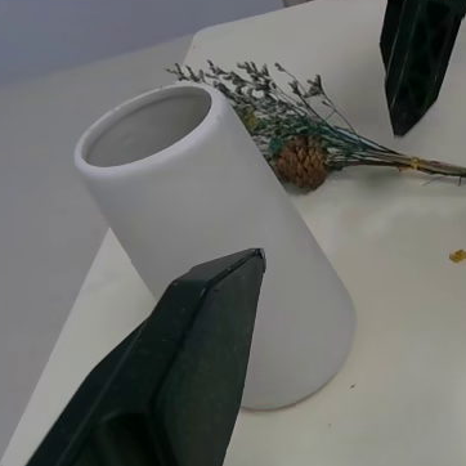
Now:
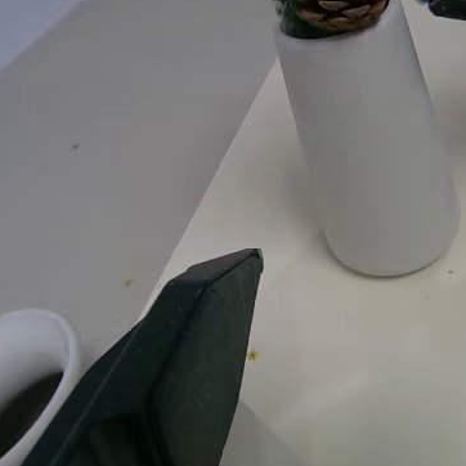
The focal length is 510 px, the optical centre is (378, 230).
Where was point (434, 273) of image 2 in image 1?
[344, 379]
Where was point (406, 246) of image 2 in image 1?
[307, 357]
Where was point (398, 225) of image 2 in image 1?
[293, 339]
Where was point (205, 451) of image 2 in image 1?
on the gripper
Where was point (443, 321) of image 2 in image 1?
[360, 433]
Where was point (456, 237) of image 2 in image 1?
[361, 333]
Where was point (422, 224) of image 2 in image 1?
[320, 331]
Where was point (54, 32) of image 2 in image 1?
out of view
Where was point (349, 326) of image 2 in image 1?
[259, 460]
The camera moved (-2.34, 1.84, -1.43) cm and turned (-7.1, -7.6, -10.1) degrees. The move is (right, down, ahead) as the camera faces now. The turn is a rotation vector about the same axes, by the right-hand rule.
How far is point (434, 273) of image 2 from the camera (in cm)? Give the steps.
Same point in image 1: (344, 379)
Lens distortion: small
Without the rotation = (344, 379) rotated by (7.1, 7.6, 10.1) degrees = (392, 310)
Disparity in x = 392 - 434 = -42 px
Pixels from centre = 392 - 378 = 14 px
Depth = (focal length · move right - pixels from centre · move ahead) / disparity = (510 · (-2.34) - 14 · (-1.43)) / (-42) = (-1193.4 - (-20.02)) / (-42) = -1173.38 / (-42) = 27.9 cm
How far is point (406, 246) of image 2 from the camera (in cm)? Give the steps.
Same point in image 1: (307, 357)
Lens distortion: small
Without the rotation = (307, 357) rotated by (7.1, 7.6, 10.1) degrees = (361, 283)
Disparity in x = 361 - 406 = -45 px
Pixels from centre = 361 - 378 = -17 px
Depth = (focal length · move right - pixels from centre · move ahead) / disparity = (510 · (-2.34) - (-17) · (-1.43)) / (-45) = (-1193.4 - 24.31) / (-45) = -1217.71 / (-45) = 27.1 cm
